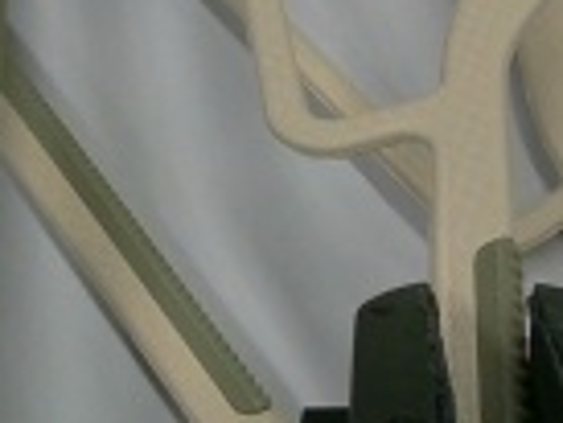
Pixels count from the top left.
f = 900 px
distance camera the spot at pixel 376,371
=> 8.2 cm.
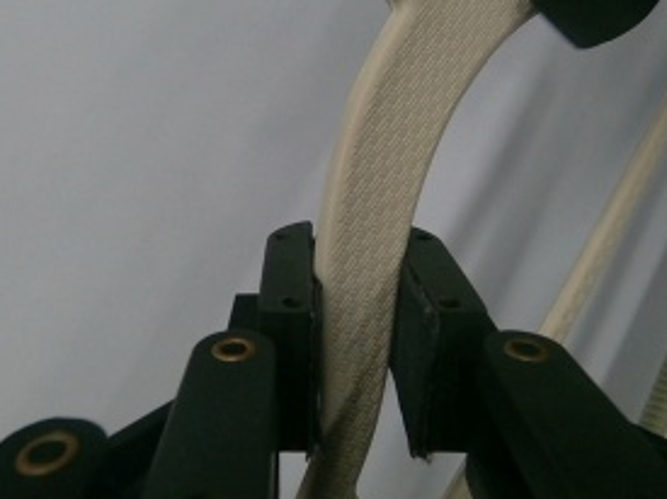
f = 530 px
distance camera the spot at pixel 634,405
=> 15.0 cm.
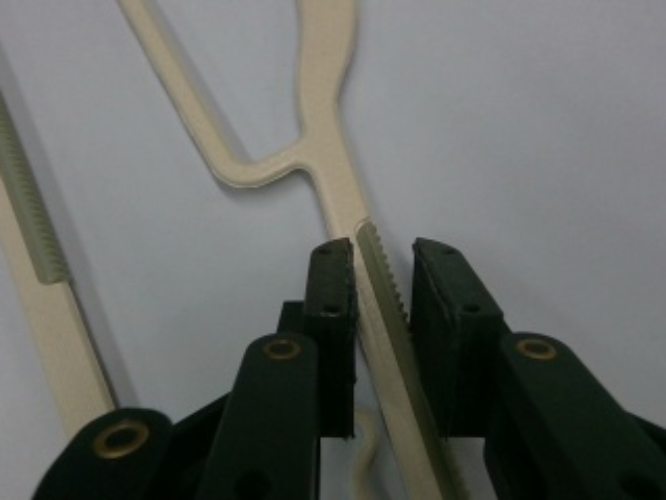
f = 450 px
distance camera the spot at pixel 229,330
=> 9.3 cm.
